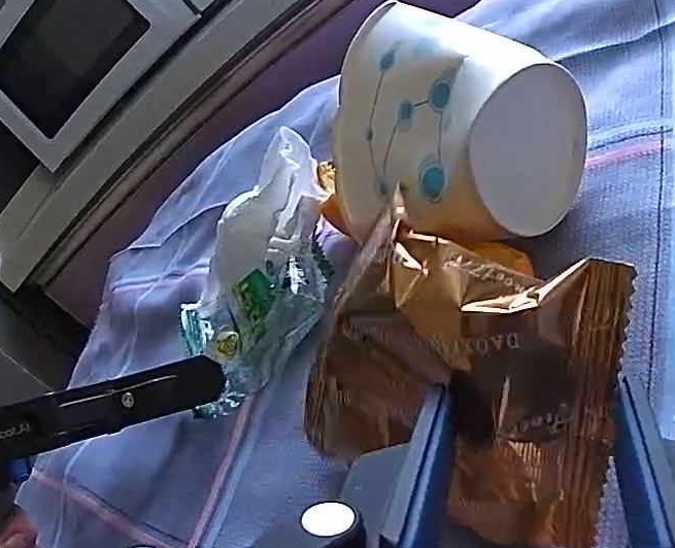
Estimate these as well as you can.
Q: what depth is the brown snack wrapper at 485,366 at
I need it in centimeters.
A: Approximately 12cm.
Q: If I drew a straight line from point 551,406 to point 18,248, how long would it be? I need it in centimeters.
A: About 85cm.
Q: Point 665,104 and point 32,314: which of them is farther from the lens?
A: I'd go with point 32,314.
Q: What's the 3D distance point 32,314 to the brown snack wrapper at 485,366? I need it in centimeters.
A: I get 90cm.
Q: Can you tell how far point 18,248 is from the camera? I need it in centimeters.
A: I'd estimate 80cm.
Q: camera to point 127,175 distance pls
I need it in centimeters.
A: It's 74cm away.
